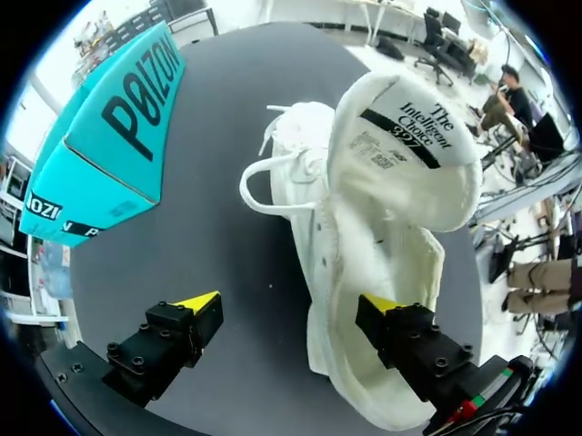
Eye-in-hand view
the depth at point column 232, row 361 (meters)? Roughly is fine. It's 0.15 meters away.
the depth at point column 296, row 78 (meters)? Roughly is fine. It's 0.25 meters away.
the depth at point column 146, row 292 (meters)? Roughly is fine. It's 0.17 meters away.
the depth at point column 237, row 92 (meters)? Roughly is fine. It's 0.25 meters away.
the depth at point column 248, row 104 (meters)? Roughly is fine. It's 0.24 meters away.
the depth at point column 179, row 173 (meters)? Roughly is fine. It's 0.21 meters away.
